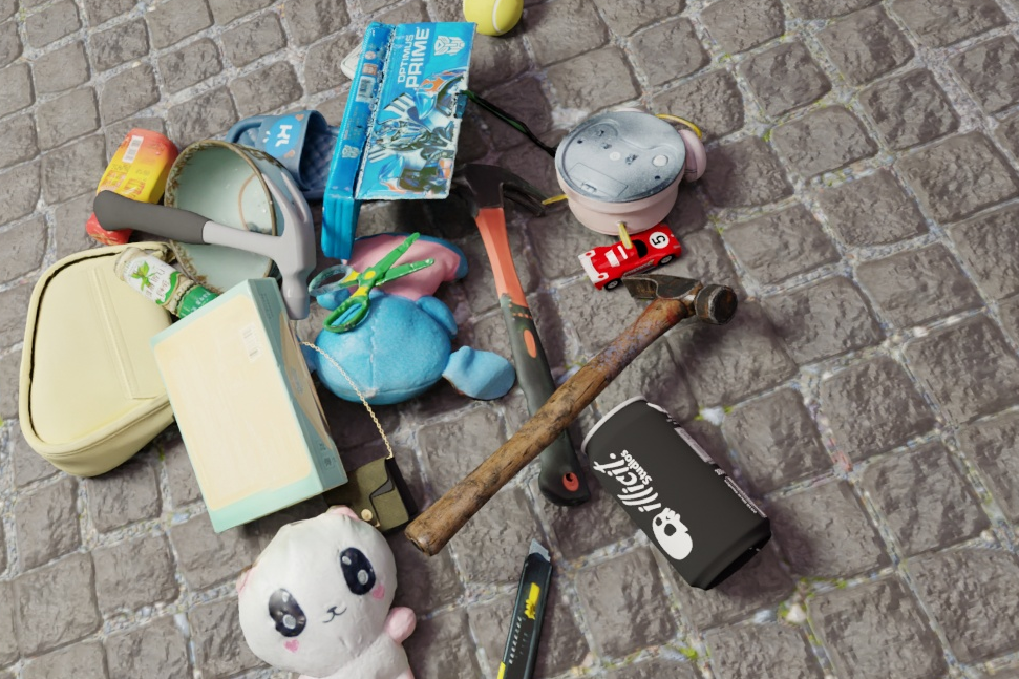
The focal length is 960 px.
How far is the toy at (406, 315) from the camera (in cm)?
90.3
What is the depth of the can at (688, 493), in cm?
77.4
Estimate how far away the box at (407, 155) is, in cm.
92.8
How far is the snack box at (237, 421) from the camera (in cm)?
86.0
